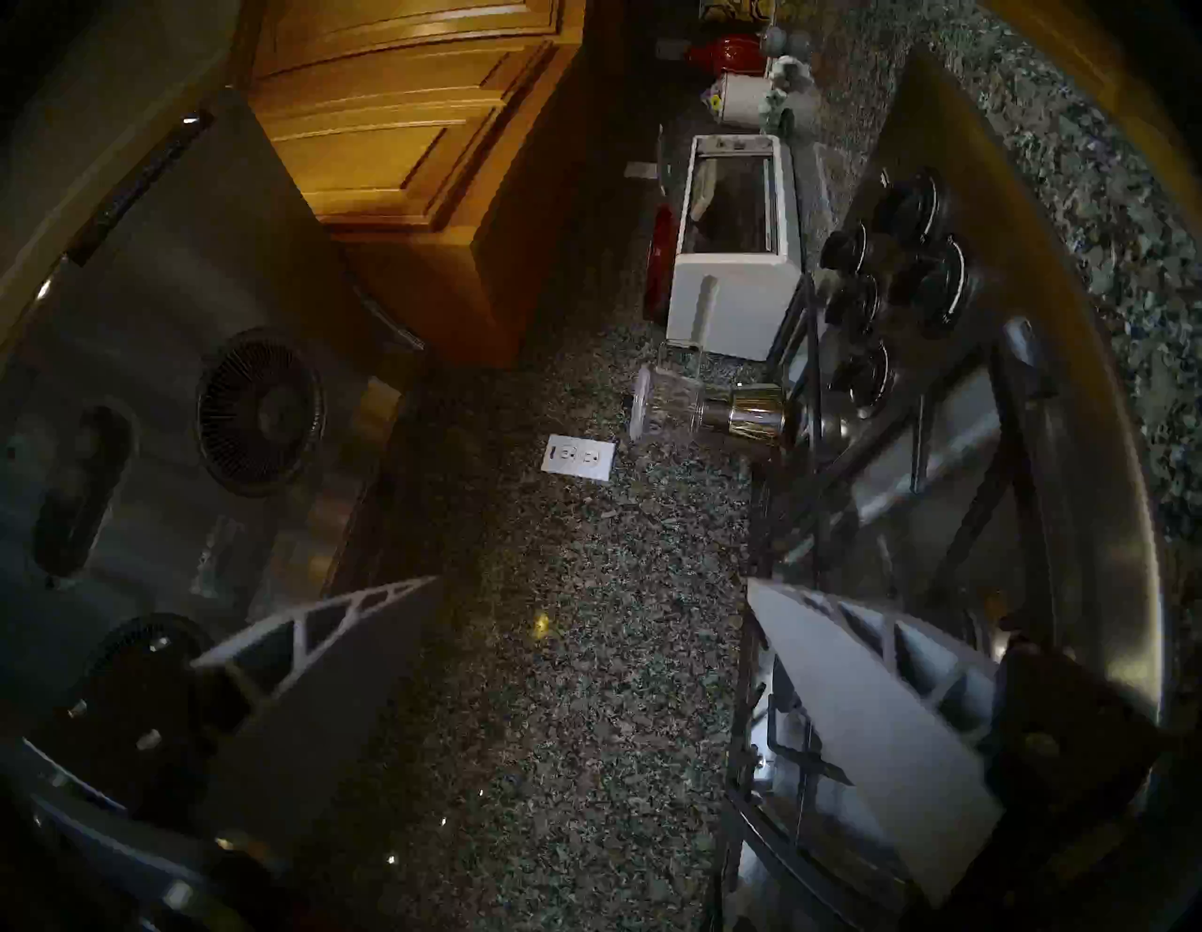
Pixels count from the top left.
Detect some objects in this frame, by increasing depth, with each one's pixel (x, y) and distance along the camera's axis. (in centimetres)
- stainless steel gas cooktop: [961, 455], 20.9 cm
- glass jar blender: [667, 406], 56.4 cm
- white toaster oven: [738, 265], 63.5 cm
- wooden cabinet: [443, 173], 64.0 cm
- white electrical outlet: [586, 458], 75.4 cm
- white electrical outlet: [637, 170], 109.9 cm

